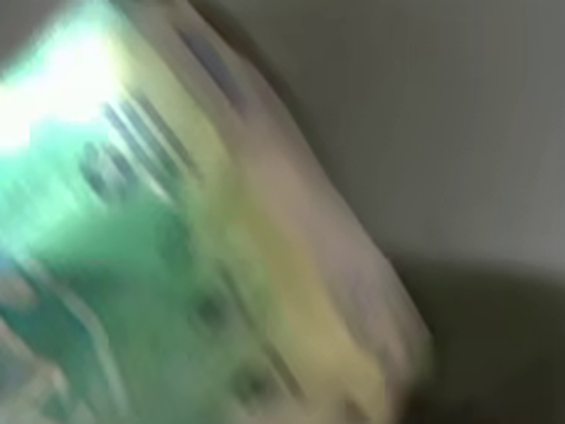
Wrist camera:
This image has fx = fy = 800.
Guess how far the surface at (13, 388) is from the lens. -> 8.1 centimetres
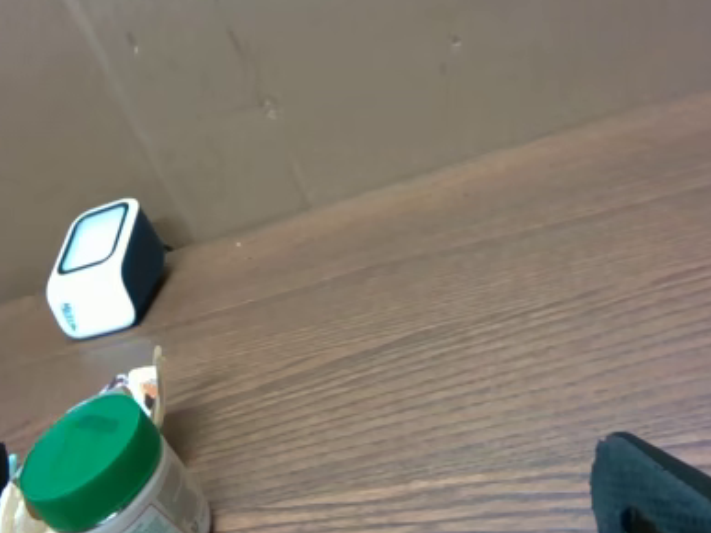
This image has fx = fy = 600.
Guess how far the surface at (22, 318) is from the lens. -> 68.5 centimetres
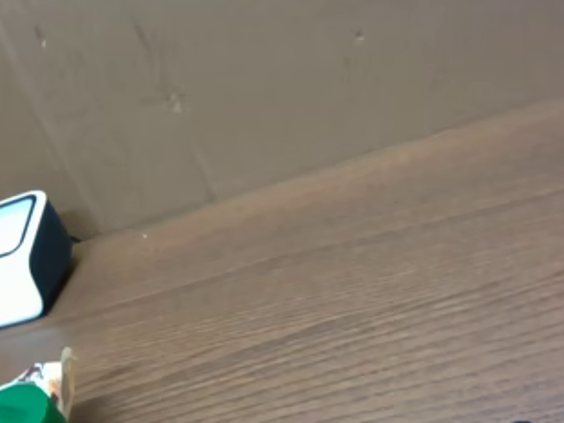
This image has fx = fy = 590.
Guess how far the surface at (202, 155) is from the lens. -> 63.1 centimetres
